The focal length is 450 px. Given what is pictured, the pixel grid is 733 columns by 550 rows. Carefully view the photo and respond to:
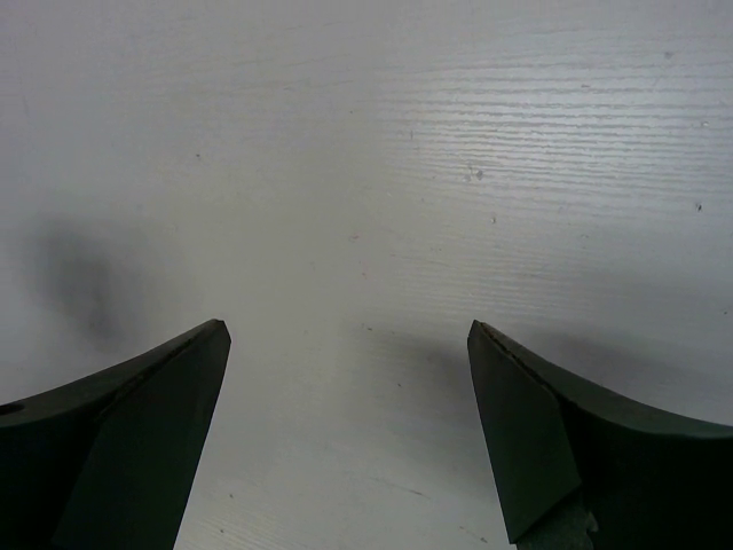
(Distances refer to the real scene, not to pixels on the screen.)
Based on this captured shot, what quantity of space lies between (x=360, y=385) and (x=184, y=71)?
0.761ft

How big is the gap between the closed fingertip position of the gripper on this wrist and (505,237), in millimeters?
105

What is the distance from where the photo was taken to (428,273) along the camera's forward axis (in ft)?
0.770

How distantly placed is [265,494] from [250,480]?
1.5 centimetres

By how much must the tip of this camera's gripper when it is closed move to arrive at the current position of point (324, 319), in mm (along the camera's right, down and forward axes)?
(-19, 6, 119)

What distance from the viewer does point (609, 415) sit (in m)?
0.074

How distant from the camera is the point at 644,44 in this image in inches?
7.08

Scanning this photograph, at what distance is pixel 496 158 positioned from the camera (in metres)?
0.211

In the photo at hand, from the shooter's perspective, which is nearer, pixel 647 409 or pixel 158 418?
pixel 647 409

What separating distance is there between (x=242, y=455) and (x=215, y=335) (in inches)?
8.39

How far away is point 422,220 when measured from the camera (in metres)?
0.232

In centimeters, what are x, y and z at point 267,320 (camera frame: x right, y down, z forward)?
(-6.4, 2.5, 28.8)

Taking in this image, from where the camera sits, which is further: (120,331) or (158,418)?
(120,331)

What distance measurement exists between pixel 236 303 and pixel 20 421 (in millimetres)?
236

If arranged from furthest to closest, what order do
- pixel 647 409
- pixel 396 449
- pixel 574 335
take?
pixel 396 449 > pixel 574 335 > pixel 647 409

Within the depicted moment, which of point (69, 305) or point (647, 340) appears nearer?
point (647, 340)

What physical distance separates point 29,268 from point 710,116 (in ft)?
1.671

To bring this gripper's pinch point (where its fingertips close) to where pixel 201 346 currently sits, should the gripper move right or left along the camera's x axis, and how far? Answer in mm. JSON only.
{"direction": "left", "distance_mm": 40}

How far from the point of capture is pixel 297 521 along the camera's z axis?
301 mm

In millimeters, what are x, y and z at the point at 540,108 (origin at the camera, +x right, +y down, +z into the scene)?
(78, -78, 200)

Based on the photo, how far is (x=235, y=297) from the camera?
298 millimetres

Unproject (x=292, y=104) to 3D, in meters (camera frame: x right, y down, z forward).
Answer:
(-0.043, -0.102, 0.258)

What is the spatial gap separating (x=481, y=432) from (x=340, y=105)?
0.190 meters

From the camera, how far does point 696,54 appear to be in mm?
173

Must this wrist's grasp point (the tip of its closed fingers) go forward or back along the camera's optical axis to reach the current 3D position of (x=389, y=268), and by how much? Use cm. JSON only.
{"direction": "forward", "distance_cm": 9.5}

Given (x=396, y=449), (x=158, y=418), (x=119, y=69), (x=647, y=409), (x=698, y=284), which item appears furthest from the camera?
(x=119, y=69)

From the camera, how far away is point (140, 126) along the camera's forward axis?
12.52 inches
